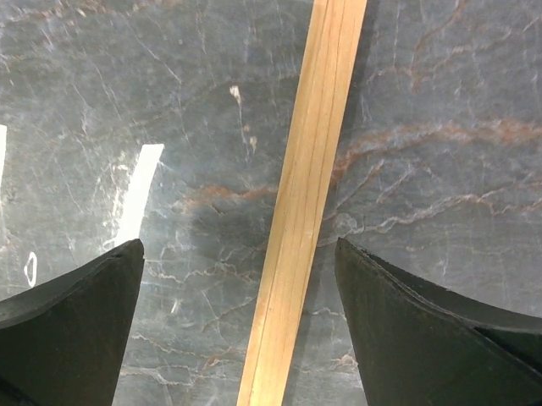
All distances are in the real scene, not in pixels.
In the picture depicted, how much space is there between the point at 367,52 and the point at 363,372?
133mm

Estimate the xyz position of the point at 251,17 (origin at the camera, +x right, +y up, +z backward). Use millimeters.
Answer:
(-9, 86, -168)

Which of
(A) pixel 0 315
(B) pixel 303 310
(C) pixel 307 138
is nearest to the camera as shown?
(A) pixel 0 315

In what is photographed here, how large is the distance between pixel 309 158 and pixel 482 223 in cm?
8.6

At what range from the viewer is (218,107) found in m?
0.173

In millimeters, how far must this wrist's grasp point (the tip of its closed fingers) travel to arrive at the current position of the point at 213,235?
36

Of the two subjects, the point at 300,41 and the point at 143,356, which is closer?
the point at 300,41

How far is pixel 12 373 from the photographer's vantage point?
0.203 ft

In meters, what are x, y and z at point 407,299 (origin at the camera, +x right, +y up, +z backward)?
(0.032, -0.023, -0.088)

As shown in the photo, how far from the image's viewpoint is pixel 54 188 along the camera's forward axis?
0.594 ft

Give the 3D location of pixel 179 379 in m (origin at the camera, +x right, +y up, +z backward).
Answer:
(-0.049, -0.095, -0.191)

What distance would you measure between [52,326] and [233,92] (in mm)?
129

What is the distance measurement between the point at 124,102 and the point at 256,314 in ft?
0.401

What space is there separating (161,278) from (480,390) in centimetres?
15.2

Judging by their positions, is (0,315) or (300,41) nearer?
(0,315)

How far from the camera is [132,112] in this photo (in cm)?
17.5

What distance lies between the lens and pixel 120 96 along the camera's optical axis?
17.4 cm

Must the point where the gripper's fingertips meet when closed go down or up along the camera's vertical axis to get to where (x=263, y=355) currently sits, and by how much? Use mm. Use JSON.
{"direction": "down", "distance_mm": 56}

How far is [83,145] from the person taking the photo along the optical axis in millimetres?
178

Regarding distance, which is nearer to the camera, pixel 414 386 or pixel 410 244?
pixel 414 386

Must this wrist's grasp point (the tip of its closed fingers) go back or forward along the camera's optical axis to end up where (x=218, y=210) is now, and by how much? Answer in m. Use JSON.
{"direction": "forward", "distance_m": 0.031}

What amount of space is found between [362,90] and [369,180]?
0.135 ft

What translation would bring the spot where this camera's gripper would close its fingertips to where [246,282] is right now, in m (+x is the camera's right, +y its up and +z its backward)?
(0.001, -0.022, -0.035)

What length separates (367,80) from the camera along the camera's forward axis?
0.557ft

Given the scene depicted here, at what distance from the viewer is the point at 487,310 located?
0.267 feet

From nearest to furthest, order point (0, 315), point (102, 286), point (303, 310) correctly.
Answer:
point (0, 315) < point (102, 286) < point (303, 310)

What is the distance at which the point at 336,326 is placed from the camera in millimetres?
185
